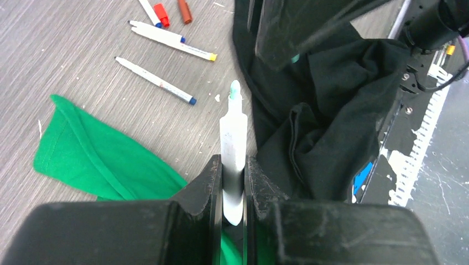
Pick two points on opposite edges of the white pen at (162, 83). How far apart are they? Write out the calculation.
Physical size: about 13.2 cm
Opposite edges: (114, 57), (195, 102)
Apparent size = sqrt((195 - 114)^2 + (102 - 57)^2) = 93 px
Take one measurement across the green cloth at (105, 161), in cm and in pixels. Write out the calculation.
Physical size: about 8.2 cm
Opposite edges: (87, 192), (122, 134)
Apparent size = sqrt((122 - 87)^2 + (192 - 134)^2) = 68 px
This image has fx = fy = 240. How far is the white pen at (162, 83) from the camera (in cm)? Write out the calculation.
Distance from the camera = focal length * physical size / apparent size = 240 * 13.2 / 93 = 34.1 cm
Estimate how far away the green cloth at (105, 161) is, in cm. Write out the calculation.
Distance from the camera = focal length * physical size / apparent size = 240 * 8.2 / 68 = 28.9 cm
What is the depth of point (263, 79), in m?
0.34
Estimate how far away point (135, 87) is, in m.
0.34
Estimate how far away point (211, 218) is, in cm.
7.5
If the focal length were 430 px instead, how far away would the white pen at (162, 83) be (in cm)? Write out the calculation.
Distance from the camera = focal length * physical size / apparent size = 430 * 13.2 / 93 = 61.0 cm
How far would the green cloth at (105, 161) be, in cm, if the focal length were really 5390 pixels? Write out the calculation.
Distance from the camera = focal length * physical size / apparent size = 5390 * 8.2 / 68 = 650.0 cm
